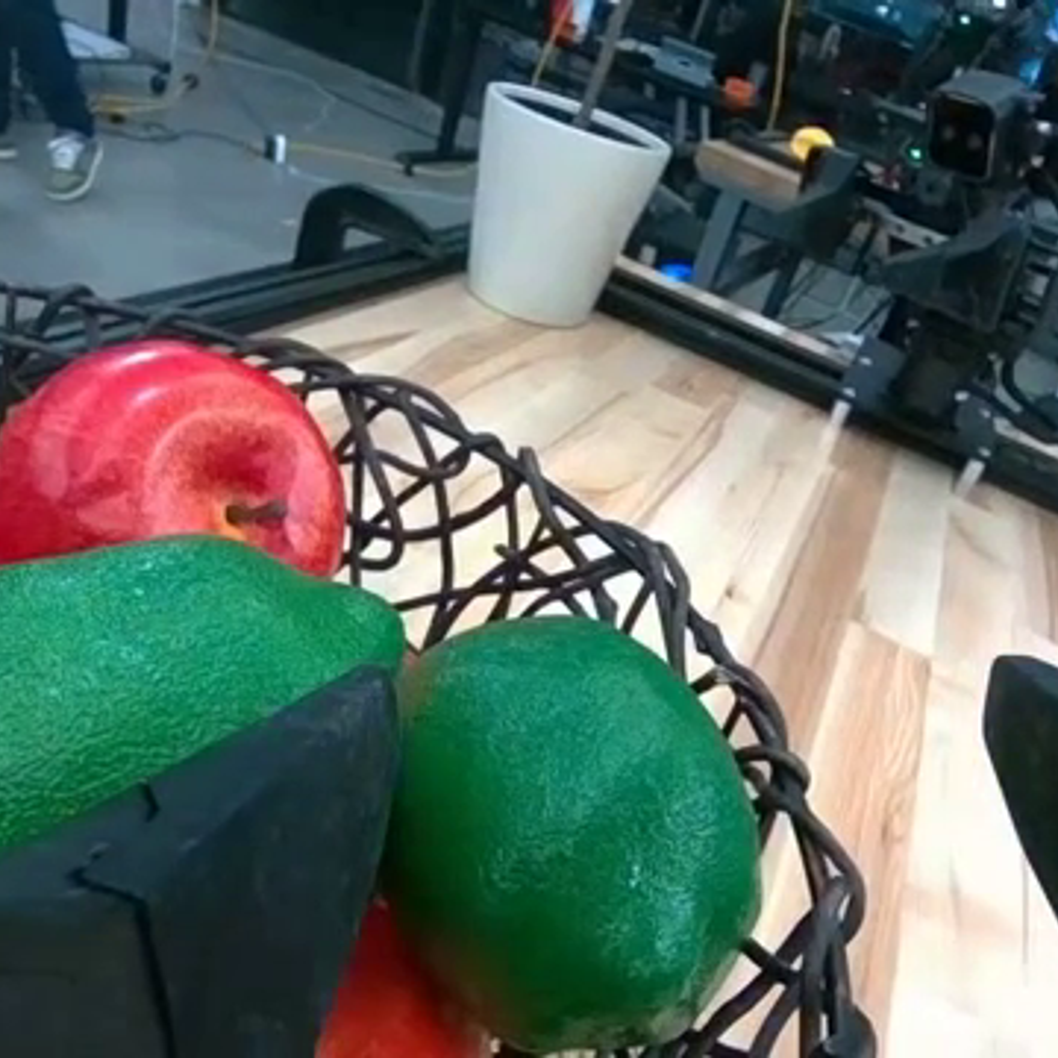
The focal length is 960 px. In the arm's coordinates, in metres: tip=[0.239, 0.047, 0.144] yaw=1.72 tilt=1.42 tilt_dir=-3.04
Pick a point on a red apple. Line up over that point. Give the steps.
Red apple: pixel (163, 445)
Spot straight below the gripper: (615, 861)
Error right in the image ~ -0.096 m
Error up in the image ~ 0.101 m
Image right, in the arm's axes = (cos(yaw), sin(yaw)) = (cos(1.72), sin(1.72)) = (-0.149, 0.989)
Image up, in the arm's axes = (-sin(yaw), cos(yaw)) = (-0.989, -0.149)
Move = error right * image right + error up * image up = -0.096 * (-0.149, 0.989) + 0.101 * (-0.989, -0.149) = (-0.086, -0.110) m
Target = tip + move = (0.239, 0.047) + (-0.086, -0.110) = (0.153, -0.063) m
Length of the move = sqrt((-0.086)**2 + (-0.110)**2) = 0.140 m
Lined up before the move (within 0.02 m)? 0.140 >= 0.02, so no
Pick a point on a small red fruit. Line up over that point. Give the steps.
Small red fruit: pixel (392, 1012)
Spot straight below the gripper: (615, 861)
Error right in the image ~ -0.021 m
Error up in the image ~ -0.002 m
Image right, in the arm's axes = (cos(yaw), sin(yaw)) = (cos(1.72), sin(1.72)) = (-0.149, 0.989)
Image up, in the arm's axes = (-sin(yaw), cos(yaw)) = (-0.989, -0.149)
Move = error right * image right + error up * image up = -0.021 * (-0.149, 0.989) + (-0.002) * (-0.989, -0.149) = (0.005, -0.020) m
Target = tip + move = (0.239, 0.047) + (0.005, -0.020) = (0.244, 0.027) m
Length of the move = sqrt(0.005**2 + (-0.020)**2) = 0.021 m
Lined up before the move (within 0.02 m)? 0.021 >= 0.02, so no
